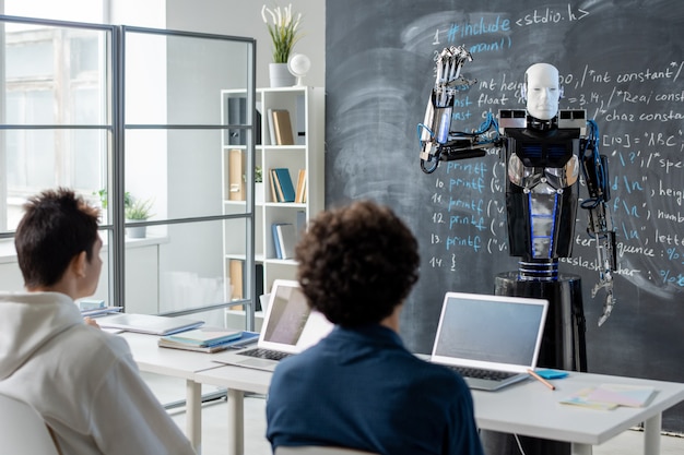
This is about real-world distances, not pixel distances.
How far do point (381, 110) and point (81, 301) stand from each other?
6.97 feet

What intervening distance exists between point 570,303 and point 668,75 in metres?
1.50

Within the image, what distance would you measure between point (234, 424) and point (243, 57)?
2.62 meters

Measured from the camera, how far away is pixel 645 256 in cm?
458

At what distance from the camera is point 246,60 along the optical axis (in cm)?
515

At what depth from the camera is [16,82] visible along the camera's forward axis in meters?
4.24

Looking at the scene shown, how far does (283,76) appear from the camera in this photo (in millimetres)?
5902

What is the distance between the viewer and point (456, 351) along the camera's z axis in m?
2.88

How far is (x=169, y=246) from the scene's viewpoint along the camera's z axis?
4887 mm

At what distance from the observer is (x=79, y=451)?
77.9 inches

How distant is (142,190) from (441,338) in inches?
89.6

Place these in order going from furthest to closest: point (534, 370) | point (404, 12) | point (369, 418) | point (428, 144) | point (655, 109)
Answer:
point (404, 12) > point (655, 109) > point (428, 144) > point (534, 370) > point (369, 418)

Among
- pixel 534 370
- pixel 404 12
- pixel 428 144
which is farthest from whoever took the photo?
pixel 404 12

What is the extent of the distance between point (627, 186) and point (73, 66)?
2.61 meters

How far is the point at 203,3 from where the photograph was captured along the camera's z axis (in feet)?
21.0

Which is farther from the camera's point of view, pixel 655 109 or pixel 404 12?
pixel 404 12

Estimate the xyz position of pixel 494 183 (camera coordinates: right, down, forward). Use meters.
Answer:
(0.77, -0.22, 5.03)

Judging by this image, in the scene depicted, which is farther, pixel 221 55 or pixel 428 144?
pixel 221 55

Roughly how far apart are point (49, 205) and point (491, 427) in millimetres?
1102

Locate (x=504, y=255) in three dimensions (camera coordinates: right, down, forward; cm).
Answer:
(82, 14, 503)

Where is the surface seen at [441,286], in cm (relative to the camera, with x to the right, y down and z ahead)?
(53, 31, 527)

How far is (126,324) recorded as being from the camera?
11.6ft

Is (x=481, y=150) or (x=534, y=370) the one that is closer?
(x=534, y=370)
